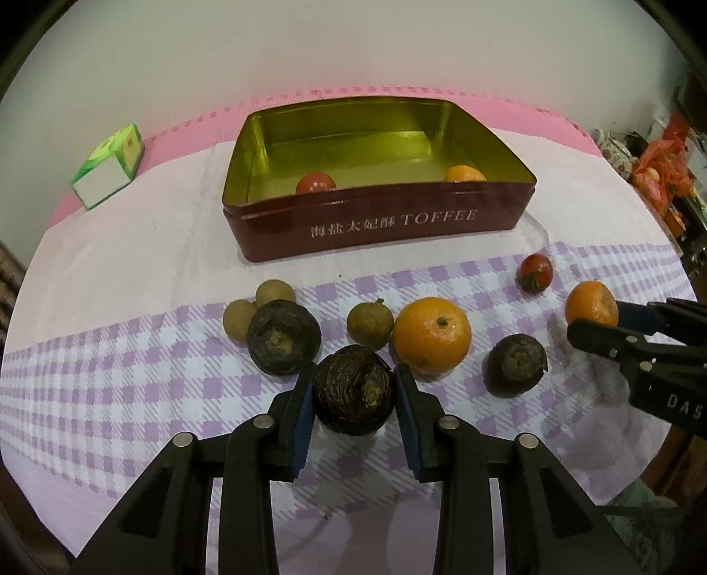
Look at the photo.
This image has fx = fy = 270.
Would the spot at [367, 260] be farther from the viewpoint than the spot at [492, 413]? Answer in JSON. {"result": true}
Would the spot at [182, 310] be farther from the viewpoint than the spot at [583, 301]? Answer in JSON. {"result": true}
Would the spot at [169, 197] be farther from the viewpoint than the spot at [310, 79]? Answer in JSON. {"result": false}
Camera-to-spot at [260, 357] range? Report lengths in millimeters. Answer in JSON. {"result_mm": 127}
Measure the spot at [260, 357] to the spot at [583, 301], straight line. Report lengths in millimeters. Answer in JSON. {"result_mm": 186}
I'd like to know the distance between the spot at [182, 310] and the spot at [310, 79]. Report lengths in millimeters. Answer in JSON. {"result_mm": 431}
